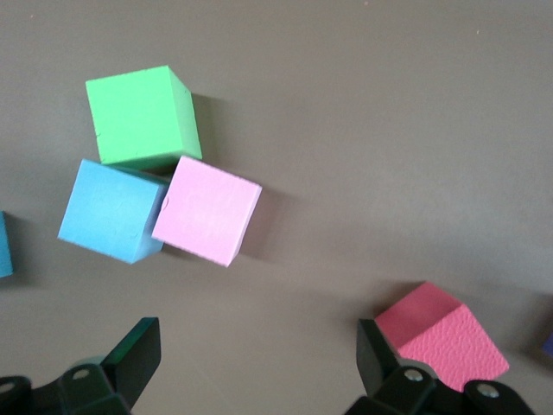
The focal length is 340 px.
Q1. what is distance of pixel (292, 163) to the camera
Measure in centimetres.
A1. 29.6 centimetres.

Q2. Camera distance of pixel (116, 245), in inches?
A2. 9.6 inches.

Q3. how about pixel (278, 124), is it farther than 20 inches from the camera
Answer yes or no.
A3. No.

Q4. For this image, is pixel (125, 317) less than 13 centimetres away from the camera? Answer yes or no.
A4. No.

